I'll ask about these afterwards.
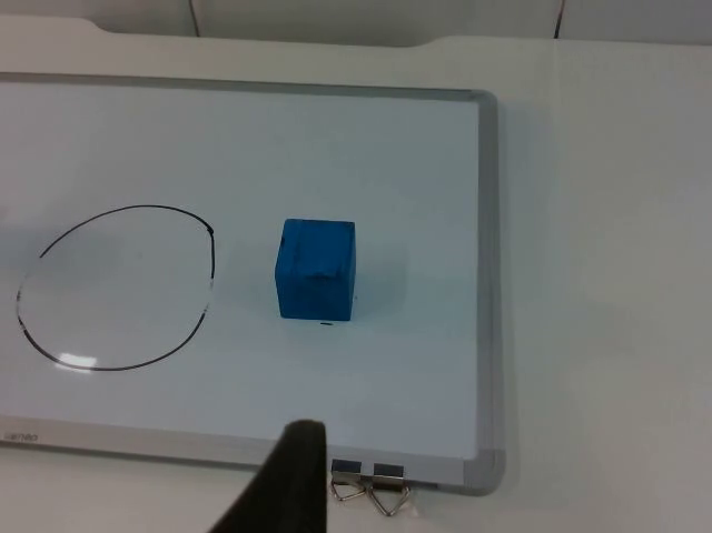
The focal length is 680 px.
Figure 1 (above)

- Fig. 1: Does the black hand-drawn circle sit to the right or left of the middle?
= left
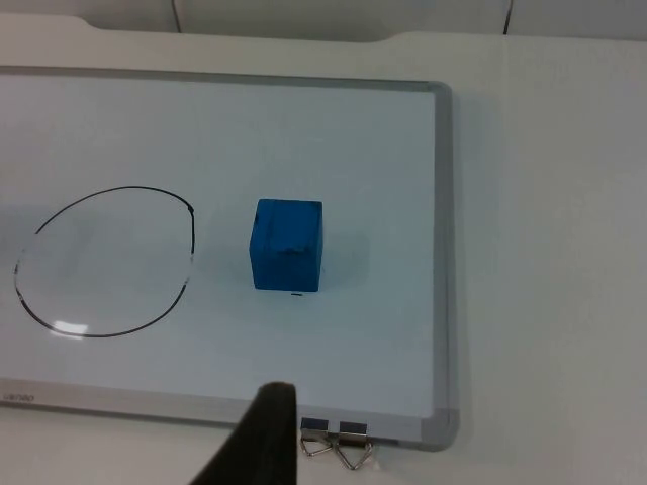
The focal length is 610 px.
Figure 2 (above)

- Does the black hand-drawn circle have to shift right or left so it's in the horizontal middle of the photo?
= right
